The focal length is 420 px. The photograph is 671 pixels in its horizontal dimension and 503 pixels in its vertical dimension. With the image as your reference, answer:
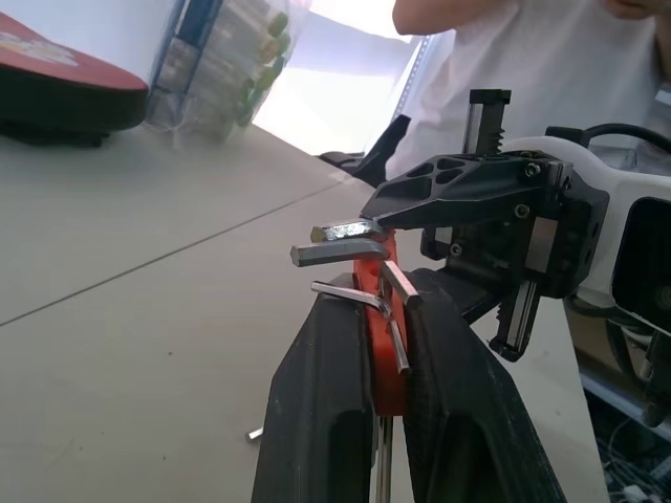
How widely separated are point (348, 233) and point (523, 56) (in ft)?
2.533

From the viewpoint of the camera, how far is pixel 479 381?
6.4 cm

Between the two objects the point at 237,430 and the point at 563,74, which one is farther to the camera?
the point at 563,74

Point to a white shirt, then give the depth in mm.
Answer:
[502,53], 719 mm

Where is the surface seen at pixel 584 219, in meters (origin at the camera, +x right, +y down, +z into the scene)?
(0.083, -0.011, 0.137)

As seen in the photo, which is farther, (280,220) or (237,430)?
(280,220)

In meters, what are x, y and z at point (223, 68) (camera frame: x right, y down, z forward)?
(-0.148, -0.247, 0.552)

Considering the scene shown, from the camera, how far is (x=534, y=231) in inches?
5.70

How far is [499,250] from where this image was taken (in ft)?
0.508

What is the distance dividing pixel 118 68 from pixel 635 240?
0.538m

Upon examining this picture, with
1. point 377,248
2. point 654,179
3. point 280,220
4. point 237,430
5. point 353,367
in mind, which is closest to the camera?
point 353,367

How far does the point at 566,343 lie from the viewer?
498 millimetres

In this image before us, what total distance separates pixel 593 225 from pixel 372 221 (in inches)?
3.71

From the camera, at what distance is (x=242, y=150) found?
62.3 centimetres

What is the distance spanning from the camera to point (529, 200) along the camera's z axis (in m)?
0.138

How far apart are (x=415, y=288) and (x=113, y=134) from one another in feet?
1.662

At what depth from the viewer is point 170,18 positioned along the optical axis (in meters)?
0.504

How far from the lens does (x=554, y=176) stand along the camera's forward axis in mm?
135
